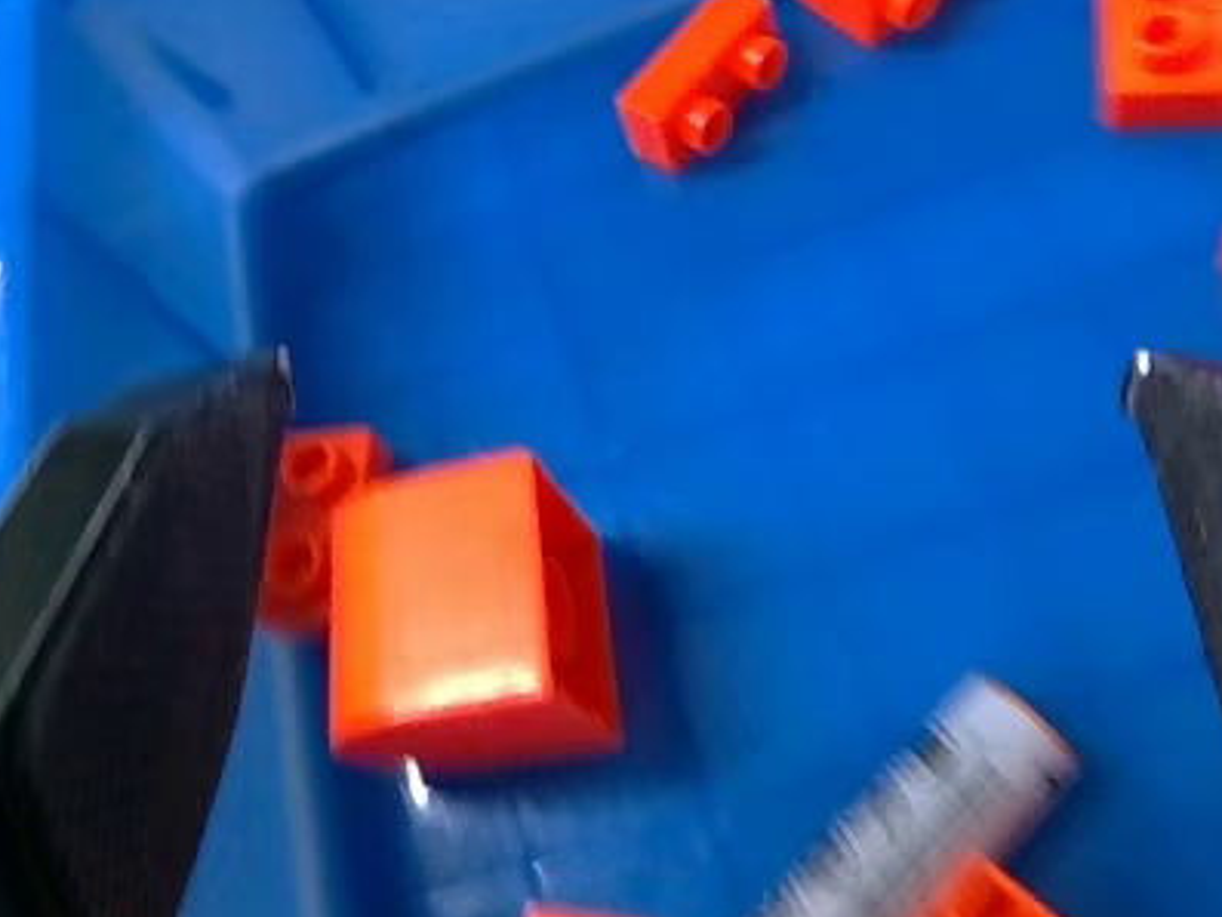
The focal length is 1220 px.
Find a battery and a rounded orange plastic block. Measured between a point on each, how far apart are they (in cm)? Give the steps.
Battery: pixel (989, 770), depth ≈ 14.4 cm
Rounded orange plastic block: pixel (469, 610), depth ≈ 15.2 cm
Offset in the image plane ≈ 6.4 cm
Depth offset = 15.2 − 14.4 = 0.8 cm
Distance = √(offset in the image plane² + depth offset²) = √(6.4² + 0.8²) = 6.4 cm
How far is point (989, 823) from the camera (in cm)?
14.0
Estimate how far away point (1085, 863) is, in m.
0.142
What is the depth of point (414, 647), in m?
0.152
